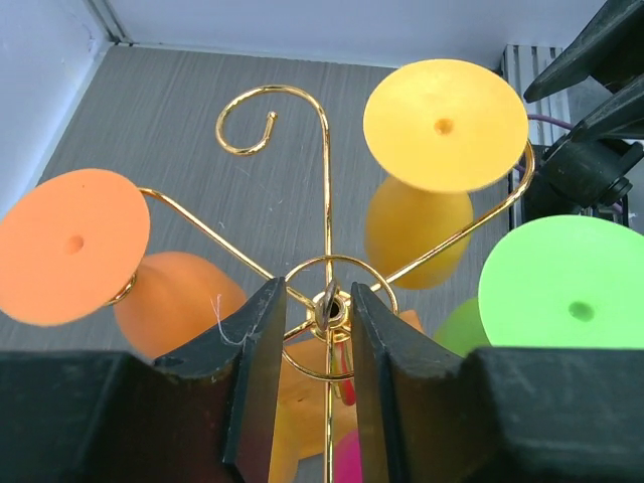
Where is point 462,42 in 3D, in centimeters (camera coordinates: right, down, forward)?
(24.0, -34.3, 66.9)

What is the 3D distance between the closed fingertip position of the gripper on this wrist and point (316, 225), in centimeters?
40.0

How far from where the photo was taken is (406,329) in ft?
0.313

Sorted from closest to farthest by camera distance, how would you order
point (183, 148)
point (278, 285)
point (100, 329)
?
1. point (278, 285)
2. point (100, 329)
3. point (183, 148)

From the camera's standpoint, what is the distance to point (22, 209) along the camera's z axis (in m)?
0.181

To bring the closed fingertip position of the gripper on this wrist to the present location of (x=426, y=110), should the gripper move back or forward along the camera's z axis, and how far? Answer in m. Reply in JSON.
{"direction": "forward", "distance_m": 0.040}

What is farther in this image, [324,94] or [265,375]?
[324,94]

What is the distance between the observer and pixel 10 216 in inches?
7.05

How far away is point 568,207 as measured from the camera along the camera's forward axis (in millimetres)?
475

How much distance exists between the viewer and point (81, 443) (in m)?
0.031

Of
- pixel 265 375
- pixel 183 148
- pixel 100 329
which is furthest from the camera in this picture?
pixel 183 148

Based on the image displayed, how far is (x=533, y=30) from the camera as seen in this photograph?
633mm

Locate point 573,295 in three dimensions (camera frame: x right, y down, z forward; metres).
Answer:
(0.096, 0.020, 0.149)

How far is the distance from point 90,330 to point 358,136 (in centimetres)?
46.2

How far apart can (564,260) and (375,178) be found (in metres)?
0.432

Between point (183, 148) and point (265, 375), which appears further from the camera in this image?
point (183, 148)

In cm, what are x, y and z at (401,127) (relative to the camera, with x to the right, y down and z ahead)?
(3.8, -5.5, 18.5)

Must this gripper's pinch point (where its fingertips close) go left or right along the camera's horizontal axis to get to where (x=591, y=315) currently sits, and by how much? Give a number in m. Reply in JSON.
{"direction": "right", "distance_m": 0.103}

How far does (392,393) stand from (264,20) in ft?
2.475

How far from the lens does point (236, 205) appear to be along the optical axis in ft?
1.859

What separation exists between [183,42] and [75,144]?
28.0 cm

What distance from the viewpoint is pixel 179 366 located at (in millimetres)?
70

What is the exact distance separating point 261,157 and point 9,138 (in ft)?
1.222

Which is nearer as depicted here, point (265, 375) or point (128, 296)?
point (265, 375)

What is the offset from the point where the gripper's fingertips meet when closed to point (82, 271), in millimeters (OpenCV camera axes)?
(-100, -5, 17)

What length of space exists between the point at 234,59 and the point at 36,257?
2.008 ft

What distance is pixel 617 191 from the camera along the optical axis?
0.408 meters
